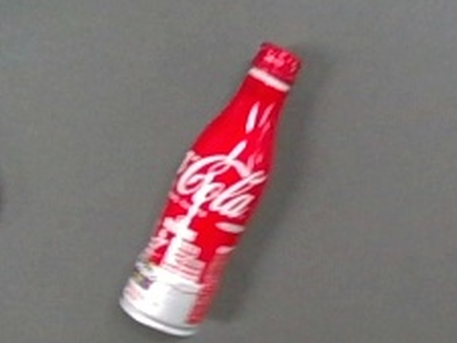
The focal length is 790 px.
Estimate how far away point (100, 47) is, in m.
0.498
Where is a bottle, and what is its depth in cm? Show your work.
Position in the image: (218, 185)
Edges: (154, 328), (280, 46)
Size in pixels = √((280 - 154)² + (328 - 46)²) = 309 px
Physical size ≈ 18.8 cm
Distance = focal length × physical size / size in pixels = 790 × 18.8 / 309 = 48.1 cm
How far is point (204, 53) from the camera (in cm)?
50.1
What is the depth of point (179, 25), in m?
0.497
